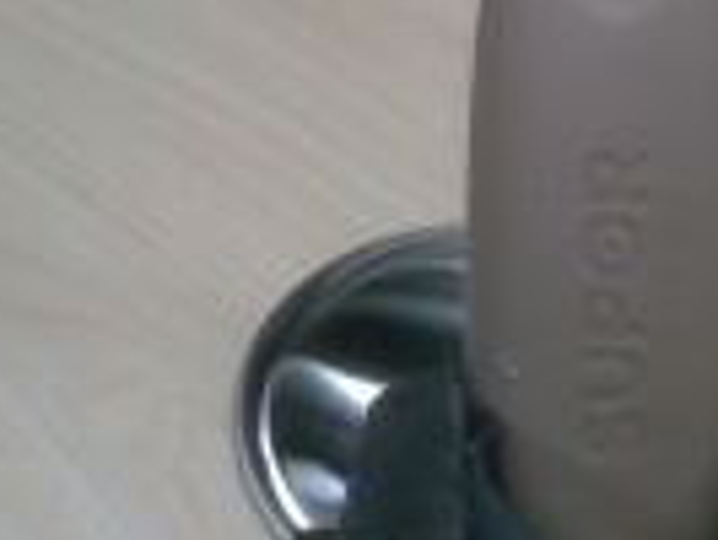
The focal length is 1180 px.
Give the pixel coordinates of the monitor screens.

I can't see the monitor screens here.

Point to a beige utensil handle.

612,315

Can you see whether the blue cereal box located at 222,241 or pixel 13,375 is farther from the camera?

No blue cereal box in view, so I can't say.

